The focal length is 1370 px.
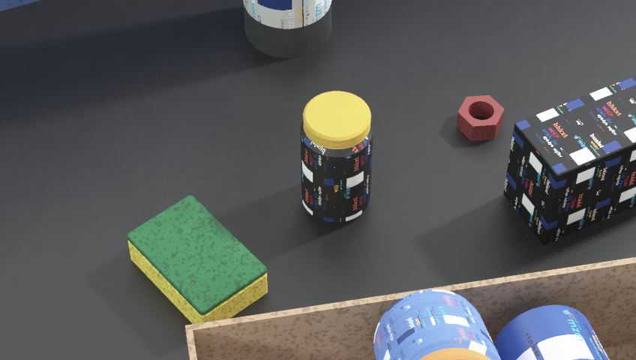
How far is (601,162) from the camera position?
1.156 meters

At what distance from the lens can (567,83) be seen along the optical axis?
1.342 m

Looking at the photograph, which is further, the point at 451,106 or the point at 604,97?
the point at 451,106

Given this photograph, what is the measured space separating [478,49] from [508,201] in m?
0.198

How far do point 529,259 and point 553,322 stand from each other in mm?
188

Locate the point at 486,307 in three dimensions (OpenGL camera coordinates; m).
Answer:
(0.130, -0.098, -1.059)

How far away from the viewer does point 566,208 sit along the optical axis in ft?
3.885

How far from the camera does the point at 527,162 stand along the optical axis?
1.181m

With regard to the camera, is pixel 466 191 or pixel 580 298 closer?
pixel 580 298

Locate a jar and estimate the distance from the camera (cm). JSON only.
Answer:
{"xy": [336, 156], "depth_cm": 115.5}

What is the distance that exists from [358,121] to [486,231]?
0.542ft

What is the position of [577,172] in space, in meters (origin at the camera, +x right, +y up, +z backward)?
(0.218, 0.007, -1.149)

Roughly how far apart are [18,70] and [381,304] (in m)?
0.515

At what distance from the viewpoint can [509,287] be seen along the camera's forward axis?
104.5 cm

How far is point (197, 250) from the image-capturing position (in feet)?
3.821

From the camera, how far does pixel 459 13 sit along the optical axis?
4.615 ft

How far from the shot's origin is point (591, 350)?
39.34 inches

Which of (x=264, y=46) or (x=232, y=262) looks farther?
(x=264, y=46)

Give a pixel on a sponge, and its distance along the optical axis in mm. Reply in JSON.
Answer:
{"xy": [197, 262], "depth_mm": 1156}
